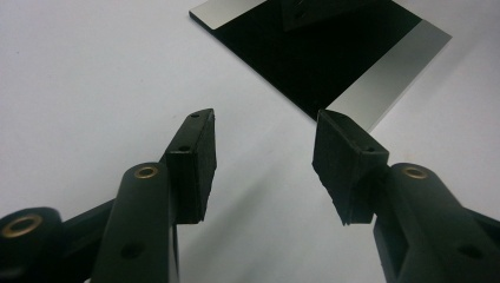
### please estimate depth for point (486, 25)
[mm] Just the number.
249

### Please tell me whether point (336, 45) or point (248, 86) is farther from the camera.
point (336, 45)

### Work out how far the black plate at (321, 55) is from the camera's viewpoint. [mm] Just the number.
198

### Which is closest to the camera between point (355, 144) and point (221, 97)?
point (355, 144)

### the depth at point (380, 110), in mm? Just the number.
181

